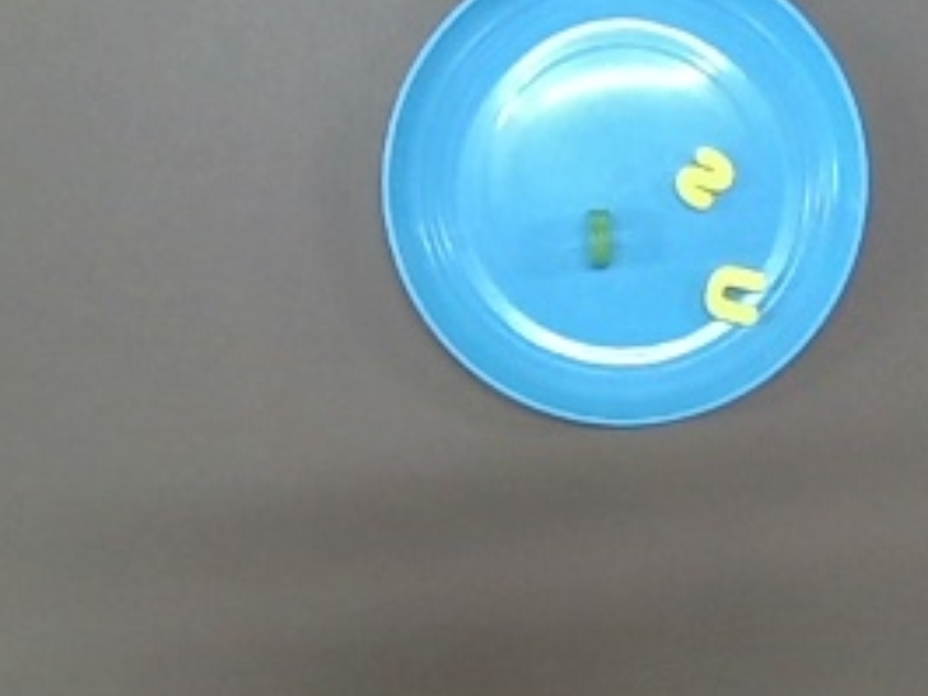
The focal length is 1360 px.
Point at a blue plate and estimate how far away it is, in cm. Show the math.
Pixel: (625, 141)
Edges: (383, 183), (866, 183)
Size in pixels = 866 - 383 = 483 px
Actual size ≈ 19.8 cm
Depth = focal length × actual size / size in pixels = 1360 × 19.8 / 483 = 55.8 cm
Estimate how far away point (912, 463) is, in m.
0.597
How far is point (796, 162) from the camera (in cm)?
57.1
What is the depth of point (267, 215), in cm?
57.6
